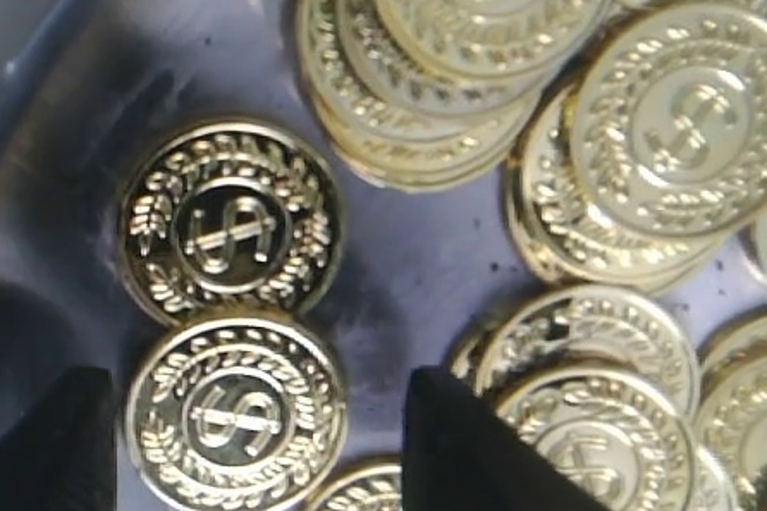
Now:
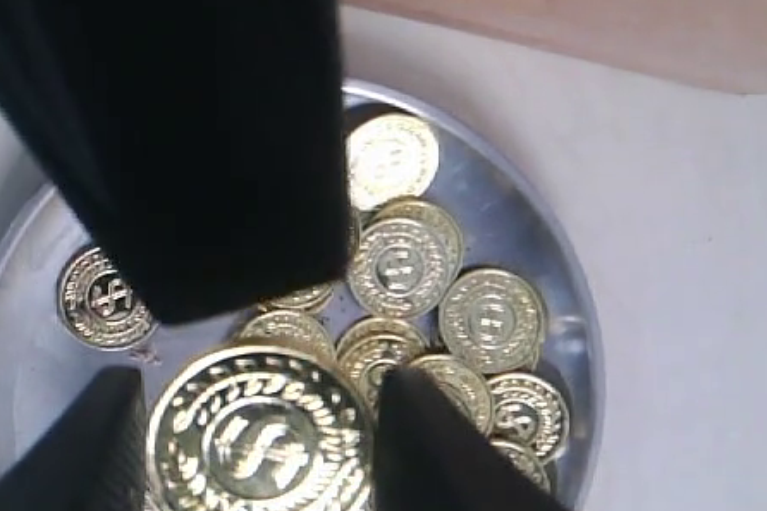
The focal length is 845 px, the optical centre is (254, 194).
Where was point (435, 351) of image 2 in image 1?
out of view
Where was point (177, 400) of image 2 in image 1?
moved
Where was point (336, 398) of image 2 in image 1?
moved
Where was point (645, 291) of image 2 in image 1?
out of view
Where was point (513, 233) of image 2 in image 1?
out of view
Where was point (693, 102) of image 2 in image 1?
out of view
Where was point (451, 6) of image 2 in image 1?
out of view
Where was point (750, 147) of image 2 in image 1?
out of view
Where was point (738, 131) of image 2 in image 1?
out of view
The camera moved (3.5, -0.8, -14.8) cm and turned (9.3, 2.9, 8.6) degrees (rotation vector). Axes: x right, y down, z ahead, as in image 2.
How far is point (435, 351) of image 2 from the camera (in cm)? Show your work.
Same point in image 1: out of view, so can't triangulate
Estimated depth ~ 27.6 cm
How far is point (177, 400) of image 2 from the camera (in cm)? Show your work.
Same point in image 1: it moved, so can't triangulate
Estimated depth ~ 11.9 cm
